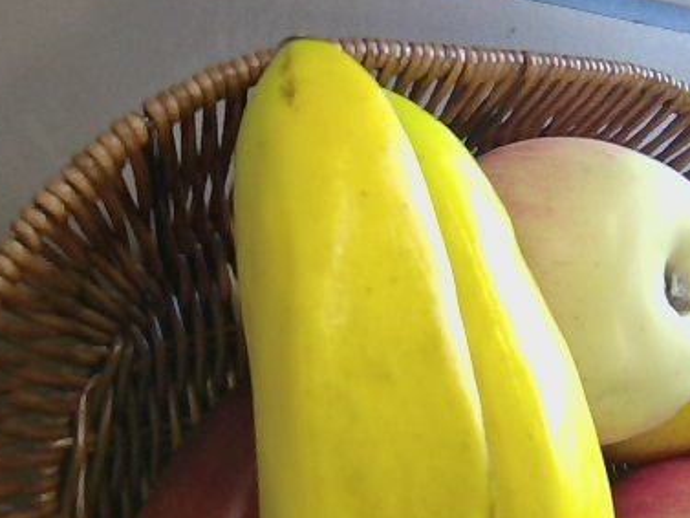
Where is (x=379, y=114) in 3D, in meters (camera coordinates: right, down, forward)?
(0.006, -0.027, 0.162)

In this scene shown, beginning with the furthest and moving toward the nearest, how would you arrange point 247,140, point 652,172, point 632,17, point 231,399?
point 632,17, point 652,172, point 231,399, point 247,140

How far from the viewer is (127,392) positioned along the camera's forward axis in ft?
0.68

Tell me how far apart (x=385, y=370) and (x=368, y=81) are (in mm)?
59

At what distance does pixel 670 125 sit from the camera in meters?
0.28

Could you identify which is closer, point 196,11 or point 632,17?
point 196,11

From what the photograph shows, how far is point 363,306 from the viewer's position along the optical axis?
0.472ft

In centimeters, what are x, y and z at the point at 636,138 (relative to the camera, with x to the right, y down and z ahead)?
(9.1, -3.8, 27.8)

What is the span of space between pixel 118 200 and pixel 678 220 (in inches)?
5.27

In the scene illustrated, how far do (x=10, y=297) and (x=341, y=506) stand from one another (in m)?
0.07

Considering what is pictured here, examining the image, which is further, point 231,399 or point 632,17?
point 632,17

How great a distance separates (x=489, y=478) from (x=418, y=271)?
0.121ft

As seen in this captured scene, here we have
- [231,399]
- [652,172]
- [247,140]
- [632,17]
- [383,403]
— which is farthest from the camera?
[632,17]

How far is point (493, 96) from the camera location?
0.763 feet

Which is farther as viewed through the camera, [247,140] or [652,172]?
[652,172]

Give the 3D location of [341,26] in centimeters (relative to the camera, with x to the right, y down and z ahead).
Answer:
(-0.1, -6.9, 25.2)

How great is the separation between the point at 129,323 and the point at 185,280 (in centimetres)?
1.8

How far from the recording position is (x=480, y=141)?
0.810 ft

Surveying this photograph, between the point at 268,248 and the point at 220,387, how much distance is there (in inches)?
3.25

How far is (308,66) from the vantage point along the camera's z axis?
0.17 meters

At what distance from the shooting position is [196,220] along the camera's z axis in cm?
20.9

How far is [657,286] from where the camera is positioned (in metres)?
0.21

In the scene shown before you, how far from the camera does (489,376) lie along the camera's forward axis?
161 mm
